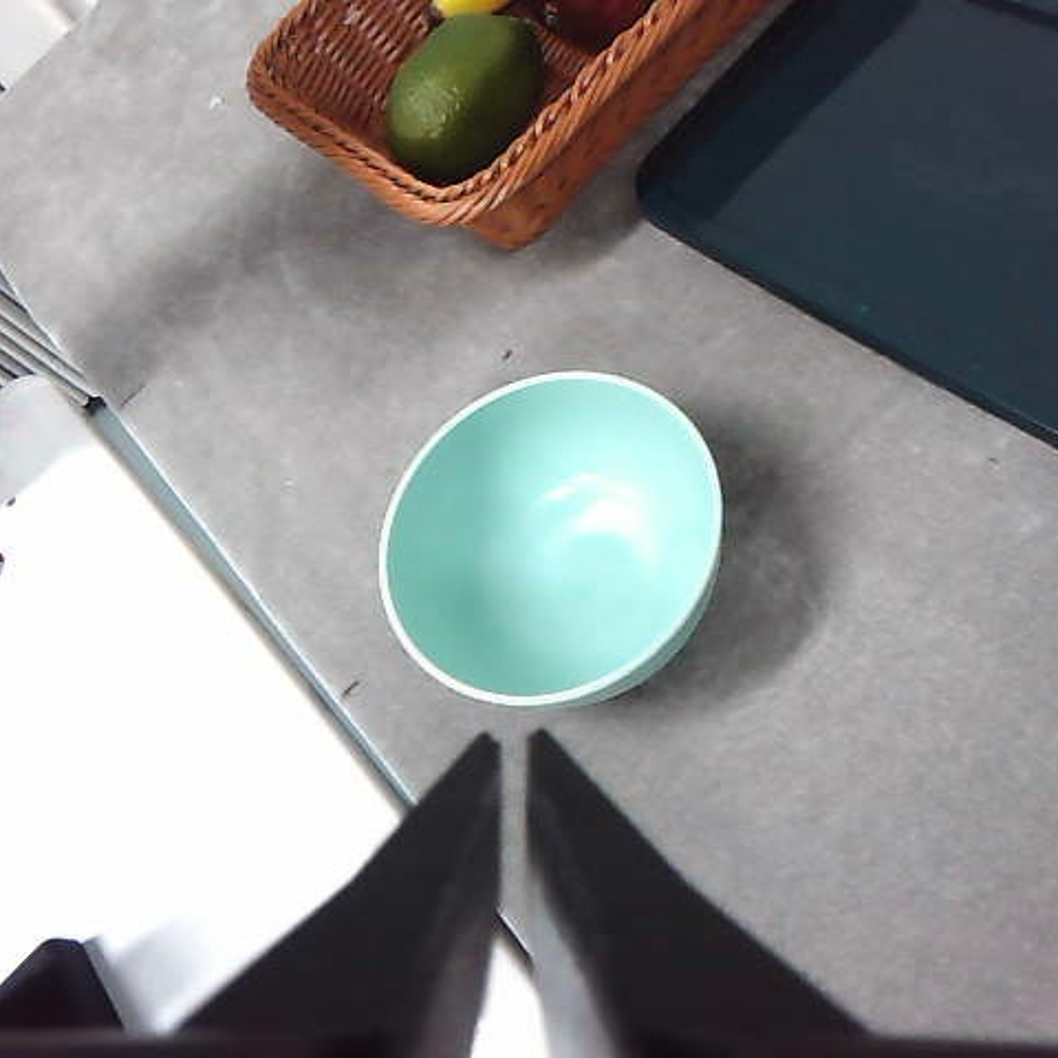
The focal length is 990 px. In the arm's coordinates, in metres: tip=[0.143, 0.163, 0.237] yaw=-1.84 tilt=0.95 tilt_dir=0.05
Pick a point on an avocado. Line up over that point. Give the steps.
Avocado: pixel (466, 95)
Where the gripper would land: (796, 953)
Gap right in the picture ≈ -0.082 m
Gap up in the picture ≈ 0.333 m
Picture right, in the arm's axes = (cos(yaw), sin(yaw)) = (cos(-1.84), sin(-1.84)) = (-0.266, -0.964)
Picture up, in the arm's axes = (-sin(yaw), cos(yaw)) = (0.964, -0.266)
Move = gap right × picture right + gap up × picture up = -0.082 × (-0.266, -0.964) + 0.333 × (0.964, -0.266) = (0.343, -0.010) m
New position = tip + move = (0.143, 0.163) + (0.343, -0.010) = (0.486, 0.153) m
Distance to move = √(0.343² + (-0.010)²) = 0.343 m
Already lined up (within 0.02 m)? 0.343 ≥ 0.02, so no
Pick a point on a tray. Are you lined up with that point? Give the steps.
Tray: pixel (977, 219)
Where the gripper would land: (796, 953)
Gap right in the picture ≈ 0.100 m
Gap up in the picture ≈ 0.246 m
Picture right, in the arm's axes = (cos(yaw), sin(yaw)) = (cos(-1.84), sin(-1.84)) = (-0.266, -0.964)
Picture up, in the arm's axes = (-sin(yaw), cos(yaw)) = (0.964, -0.266)
Move = gap right × picture right + gap up × picture up = 0.100 × (-0.266, -0.964) + 0.246 × (0.964, -0.266) = (0.211, -0.162) m
New position = tip + move = (0.143, 0.163) + (0.211, -0.162) = (0.354, 0.001) m
Distance to move = √(0.211² + (-0.162)²) = 0.266 m
Lined up (within 0.02 m)? 0.266 ≥ 0.02, so no
